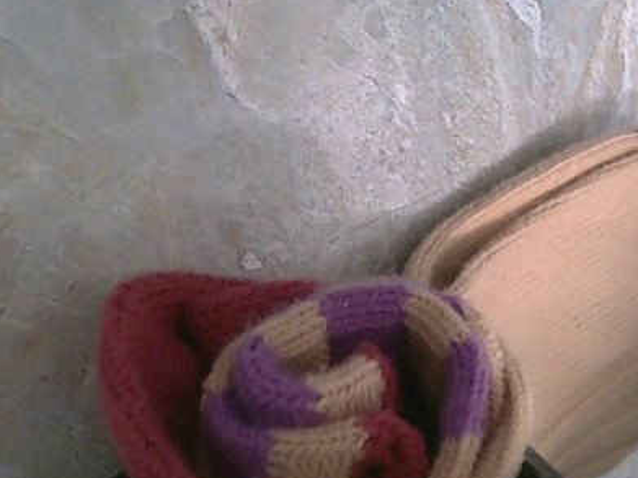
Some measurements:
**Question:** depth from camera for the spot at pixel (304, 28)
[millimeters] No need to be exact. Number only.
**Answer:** 105

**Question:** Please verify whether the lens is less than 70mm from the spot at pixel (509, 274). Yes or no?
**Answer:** No

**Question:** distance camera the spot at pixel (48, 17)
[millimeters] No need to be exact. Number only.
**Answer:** 81

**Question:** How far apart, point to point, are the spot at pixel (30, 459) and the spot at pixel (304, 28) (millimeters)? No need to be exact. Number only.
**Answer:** 76

